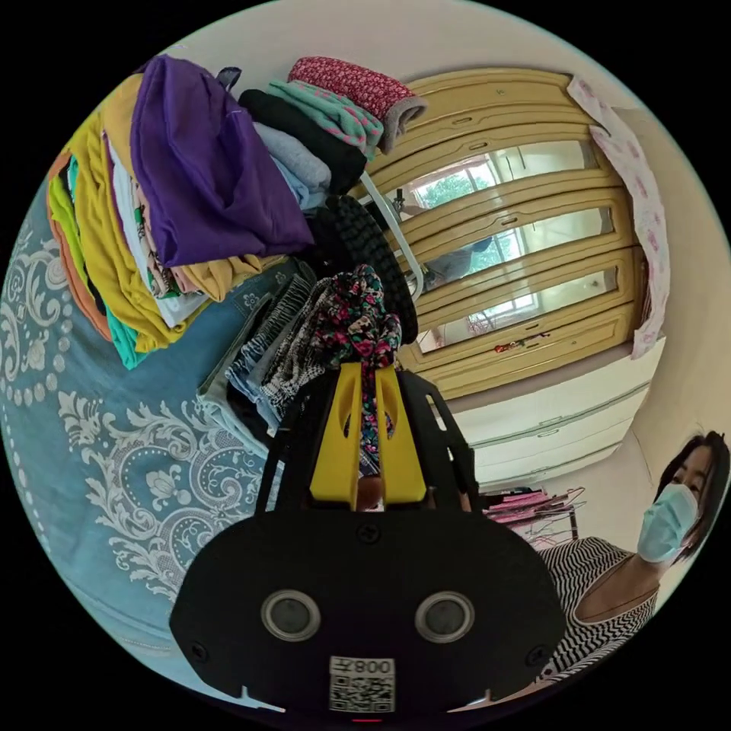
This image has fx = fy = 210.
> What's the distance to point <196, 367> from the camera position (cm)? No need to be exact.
24
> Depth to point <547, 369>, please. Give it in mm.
1219
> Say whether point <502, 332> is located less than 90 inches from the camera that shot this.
yes
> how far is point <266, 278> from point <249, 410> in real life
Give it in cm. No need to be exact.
31
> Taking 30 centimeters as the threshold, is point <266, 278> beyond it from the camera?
yes
